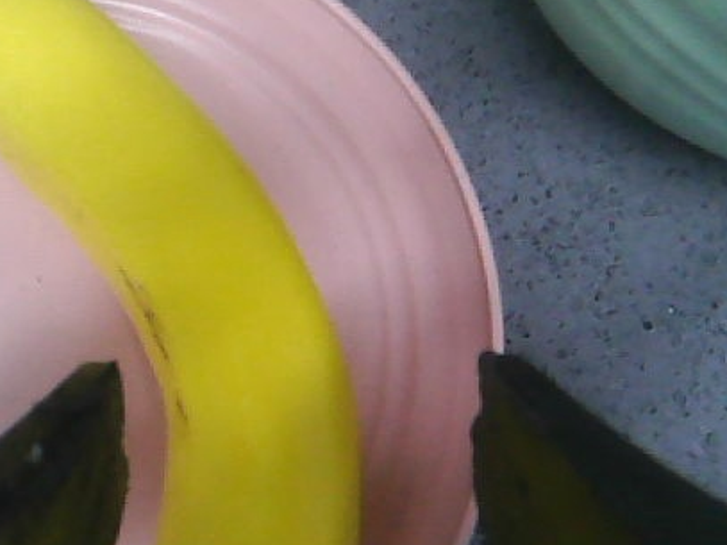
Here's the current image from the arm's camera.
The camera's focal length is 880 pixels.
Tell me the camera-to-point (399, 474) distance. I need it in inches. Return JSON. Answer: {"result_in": 8}
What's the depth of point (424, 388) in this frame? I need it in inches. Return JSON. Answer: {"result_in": 8}
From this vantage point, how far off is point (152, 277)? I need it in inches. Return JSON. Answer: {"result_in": 6}
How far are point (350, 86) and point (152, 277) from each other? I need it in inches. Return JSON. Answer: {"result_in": 3}
